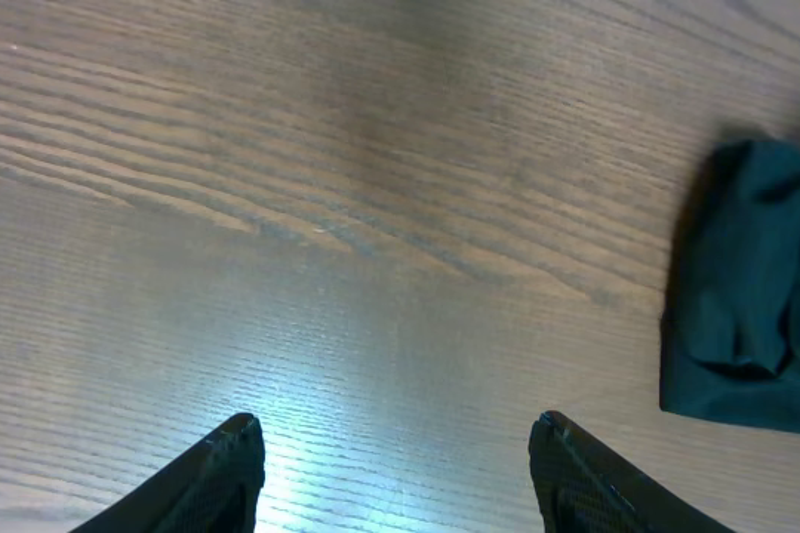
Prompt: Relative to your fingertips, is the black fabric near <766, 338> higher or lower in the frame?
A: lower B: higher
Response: B

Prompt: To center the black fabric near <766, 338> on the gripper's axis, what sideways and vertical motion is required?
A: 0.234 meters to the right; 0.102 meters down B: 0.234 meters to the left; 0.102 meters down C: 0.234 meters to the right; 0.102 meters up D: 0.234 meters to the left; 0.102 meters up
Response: A

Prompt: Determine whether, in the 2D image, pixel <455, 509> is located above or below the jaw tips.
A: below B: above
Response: A

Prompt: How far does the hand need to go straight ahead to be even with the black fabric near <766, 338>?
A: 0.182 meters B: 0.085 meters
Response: A

